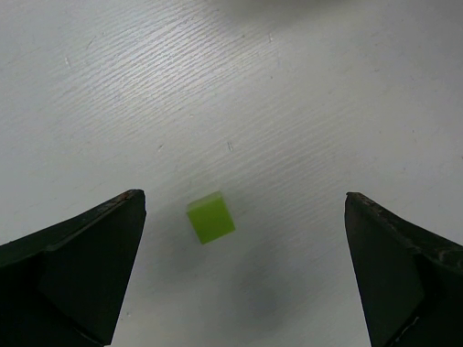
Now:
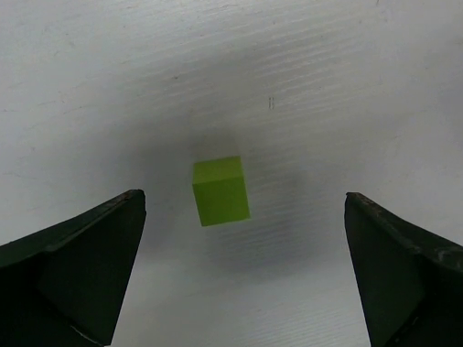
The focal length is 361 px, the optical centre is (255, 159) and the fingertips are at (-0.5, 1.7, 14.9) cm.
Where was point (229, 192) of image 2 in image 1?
[216, 211]
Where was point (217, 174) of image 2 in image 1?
[204, 202]
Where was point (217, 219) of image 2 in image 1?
[211, 236]
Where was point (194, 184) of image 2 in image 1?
[188, 212]
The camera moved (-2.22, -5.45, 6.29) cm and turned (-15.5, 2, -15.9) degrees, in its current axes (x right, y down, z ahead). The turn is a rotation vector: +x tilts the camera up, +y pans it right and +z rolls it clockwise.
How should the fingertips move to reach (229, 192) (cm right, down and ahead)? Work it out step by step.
Match in image 1: (216, 211)
Lens distortion: small
Corrected for the turn = (216, 211) rotated by (15.5, -2, 15.9) degrees = (204, 99)
Shift in y = 99 - 192 = -93 px
Pixels from centre = 99 - 159 = -60 px
Depth = (focal length * move down - pixels from centre * move ahead) / shift = (361 * (-5.45) - (-60) * 6.29) / (-93) = (-1967.45 - (-377.4)) / (-93) = -1590.05 / (-93) = 17.1 cm
Right of the camera = (x - centre x) * depth / focal length = (229 - 255) * 17.1 / 361 = -1.2 cm
Down from the camera = (y - centre y) * depth / focal length = (192 - 159) * 17.1 / 361 = 1.6 cm
From the fingertips = (right, down, depth) - fingertips = (-1.2, 1.6, 17.1) - (-0.5, 1.7, 14.9) = (-0.7, -0.1, 2.2) cm
Between the fingers? maybe
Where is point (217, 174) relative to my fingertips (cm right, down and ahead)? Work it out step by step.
Match in image 1: (204, 202)
Lens distortion: small
Corrected for the turn = (204, 202) rotated by (15.5, -2, 15.9) degrees = (194, 87)
Shift in y = 87 - 174 = -87 px
Pixels from centre = 87 - 159 = -72 px
Depth = (focal length * move down - pixels from centre * move ahead) / shift = (361 * (-5.45) - (-72) * 6.29) / (-87) = (-1967.45 - (-452.88)) / (-87) = -1514.57 / (-87) = 17.4 cm
Right of the camera = (x - centre x) * depth / focal length = (217 - 255) * 17.4 / 361 = -1.8 cm
Down from the camera = (y - centre y) * depth / focal length = (174 - 159) * 17.4 / 361 = 0.7 cm
From the fingertips = (right, down, depth) - fingertips = (-1.8, 0.7, 17.4) - (-0.5, 1.7, 14.9) = (-1.3, -1.0, 2.5) cm
Between the fingers? no
